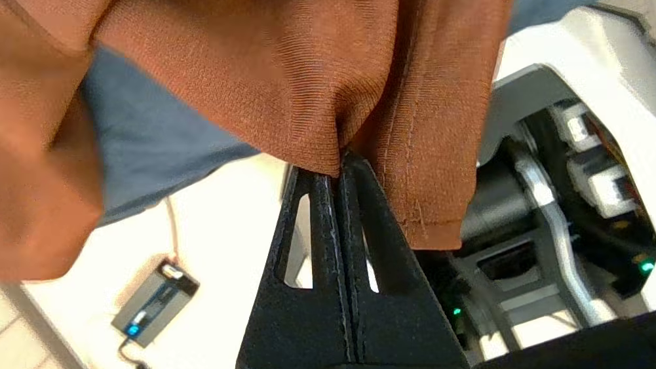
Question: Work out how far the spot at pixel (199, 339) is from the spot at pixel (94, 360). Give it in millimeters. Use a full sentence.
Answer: The distance of the spot at pixel (199, 339) from the spot at pixel (94, 360) is about 324 millimeters.

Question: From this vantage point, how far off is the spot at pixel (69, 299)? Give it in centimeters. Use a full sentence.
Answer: The spot at pixel (69, 299) appears at a camera distance of 103.4 centimeters.

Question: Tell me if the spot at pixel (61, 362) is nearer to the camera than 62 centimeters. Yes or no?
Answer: No

